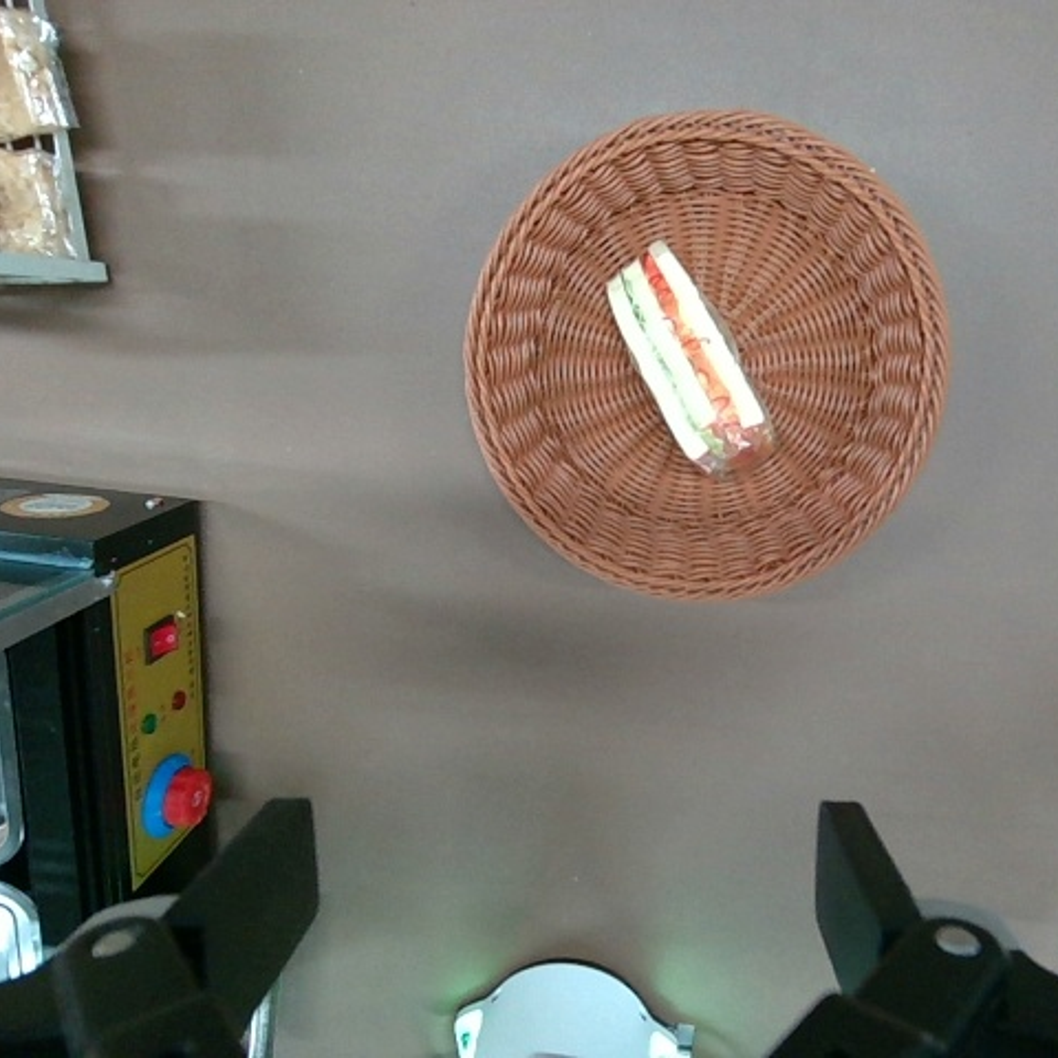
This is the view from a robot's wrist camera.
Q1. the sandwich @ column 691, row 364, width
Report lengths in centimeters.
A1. Approx. 5.3 centimeters.

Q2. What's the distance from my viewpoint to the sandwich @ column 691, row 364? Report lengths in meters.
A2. Approx. 0.480 meters.

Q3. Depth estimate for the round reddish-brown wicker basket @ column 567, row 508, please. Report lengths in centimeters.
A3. Approx. 57.0 centimeters.

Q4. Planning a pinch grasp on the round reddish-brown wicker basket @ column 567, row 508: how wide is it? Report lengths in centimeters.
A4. Approx. 29.4 centimeters.

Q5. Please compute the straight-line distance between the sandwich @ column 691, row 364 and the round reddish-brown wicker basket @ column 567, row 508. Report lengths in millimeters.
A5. Approx. 141 millimeters.

